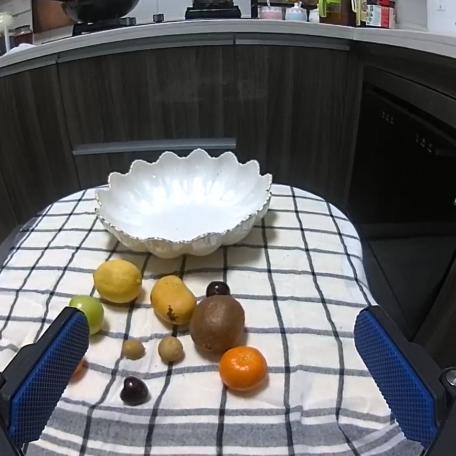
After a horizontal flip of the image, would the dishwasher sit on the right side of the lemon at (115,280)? No.
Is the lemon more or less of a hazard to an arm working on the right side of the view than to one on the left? Less.
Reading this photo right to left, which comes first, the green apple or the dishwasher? The dishwasher.
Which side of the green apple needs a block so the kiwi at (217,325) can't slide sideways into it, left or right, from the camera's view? Right.
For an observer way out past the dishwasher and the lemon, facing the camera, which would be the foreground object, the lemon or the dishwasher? The dishwasher.
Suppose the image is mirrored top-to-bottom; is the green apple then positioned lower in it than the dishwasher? No.
